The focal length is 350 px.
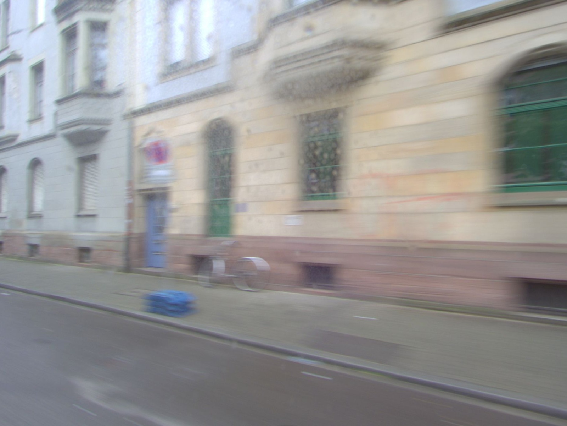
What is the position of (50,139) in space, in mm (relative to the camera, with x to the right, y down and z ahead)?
(-8952, -2704, 13471)

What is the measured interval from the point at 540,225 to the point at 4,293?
35.3 ft

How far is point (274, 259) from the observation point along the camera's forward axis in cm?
752

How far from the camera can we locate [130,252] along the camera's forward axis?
34.2 ft

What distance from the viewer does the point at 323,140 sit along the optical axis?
7331 millimetres

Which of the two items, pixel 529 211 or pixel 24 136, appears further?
pixel 24 136

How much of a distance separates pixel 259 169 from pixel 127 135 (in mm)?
5285

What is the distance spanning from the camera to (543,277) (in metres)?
4.99

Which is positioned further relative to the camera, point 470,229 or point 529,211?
point 470,229

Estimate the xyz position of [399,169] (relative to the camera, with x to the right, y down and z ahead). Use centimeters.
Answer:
(207, -73, 621)

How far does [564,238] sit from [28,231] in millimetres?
17142

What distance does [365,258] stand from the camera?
6441mm

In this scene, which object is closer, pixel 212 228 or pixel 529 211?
pixel 529 211

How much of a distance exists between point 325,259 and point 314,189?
4.40 m

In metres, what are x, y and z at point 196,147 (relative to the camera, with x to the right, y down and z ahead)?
(-2.26, -1.62, 9.08)

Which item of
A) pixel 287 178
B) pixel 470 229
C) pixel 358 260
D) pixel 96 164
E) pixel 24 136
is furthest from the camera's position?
pixel 24 136

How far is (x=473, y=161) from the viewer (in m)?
5.59

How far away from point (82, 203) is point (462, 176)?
474 inches

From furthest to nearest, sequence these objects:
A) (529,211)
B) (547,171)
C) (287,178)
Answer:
1. (547,171)
2. (287,178)
3. (529,211)

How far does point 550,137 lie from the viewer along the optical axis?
870cm

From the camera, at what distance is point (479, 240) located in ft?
18.0

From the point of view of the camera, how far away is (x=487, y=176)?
17.9ft

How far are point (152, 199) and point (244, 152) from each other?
3.92m
